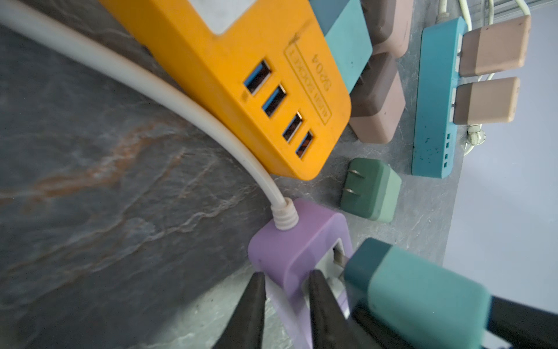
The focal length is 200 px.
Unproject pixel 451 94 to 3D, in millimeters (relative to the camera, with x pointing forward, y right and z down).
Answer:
(211, 183, -78)

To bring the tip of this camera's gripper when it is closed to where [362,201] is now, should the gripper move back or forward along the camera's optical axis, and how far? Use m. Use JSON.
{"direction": "forward", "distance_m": 0.048}

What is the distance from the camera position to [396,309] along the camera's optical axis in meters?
0.072

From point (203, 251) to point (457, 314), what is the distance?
0.099m

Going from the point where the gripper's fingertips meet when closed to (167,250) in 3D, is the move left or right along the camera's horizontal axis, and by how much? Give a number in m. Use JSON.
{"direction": "left", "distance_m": 0.048}

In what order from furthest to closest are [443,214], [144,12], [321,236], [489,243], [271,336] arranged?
[489,243], [443,214], [271,336], [321,236], [144,12]

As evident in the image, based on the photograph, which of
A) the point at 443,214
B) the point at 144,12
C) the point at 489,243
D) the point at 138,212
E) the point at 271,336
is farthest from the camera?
the point at 489,243

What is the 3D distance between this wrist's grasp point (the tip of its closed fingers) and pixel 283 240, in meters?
0.019

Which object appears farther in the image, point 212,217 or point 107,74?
point 212,217

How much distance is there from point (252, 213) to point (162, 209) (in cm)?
4.3

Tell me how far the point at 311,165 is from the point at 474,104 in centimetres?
23.8

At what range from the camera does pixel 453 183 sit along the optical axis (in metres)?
0.417

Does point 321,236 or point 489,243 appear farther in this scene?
point 489,243

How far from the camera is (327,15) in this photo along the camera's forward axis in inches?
3.38

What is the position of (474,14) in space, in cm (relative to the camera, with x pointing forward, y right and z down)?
(35.7, 35.2, -26.8)

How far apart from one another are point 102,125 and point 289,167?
0.217 feet

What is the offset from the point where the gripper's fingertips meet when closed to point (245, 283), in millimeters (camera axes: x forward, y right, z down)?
(16, -20, 8)

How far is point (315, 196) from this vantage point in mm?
138

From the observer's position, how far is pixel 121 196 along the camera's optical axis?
2.79 inches

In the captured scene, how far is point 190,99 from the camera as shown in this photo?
2.88 inches

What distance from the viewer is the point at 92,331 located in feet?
0.231

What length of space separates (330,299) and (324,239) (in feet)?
0.096

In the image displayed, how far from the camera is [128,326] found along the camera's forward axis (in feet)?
0.253

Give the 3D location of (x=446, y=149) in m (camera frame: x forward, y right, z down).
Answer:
(0.227, 0.190, -0.024)

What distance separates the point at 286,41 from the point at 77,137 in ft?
0.246

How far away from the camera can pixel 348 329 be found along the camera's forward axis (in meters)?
0.061

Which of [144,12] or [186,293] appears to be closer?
[144,12]
